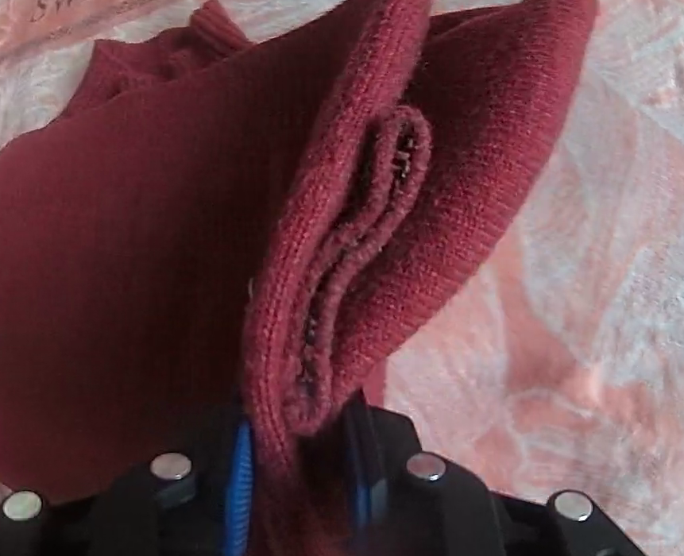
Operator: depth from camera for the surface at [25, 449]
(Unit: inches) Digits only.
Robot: 10.4
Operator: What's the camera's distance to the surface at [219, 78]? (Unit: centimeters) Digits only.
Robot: 22.7
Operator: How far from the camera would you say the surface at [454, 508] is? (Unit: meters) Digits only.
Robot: 0.072
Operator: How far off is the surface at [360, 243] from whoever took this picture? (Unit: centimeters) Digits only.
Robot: 11.7
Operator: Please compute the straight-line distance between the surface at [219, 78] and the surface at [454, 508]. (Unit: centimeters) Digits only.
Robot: 22.2
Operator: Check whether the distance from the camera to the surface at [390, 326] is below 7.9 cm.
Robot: No
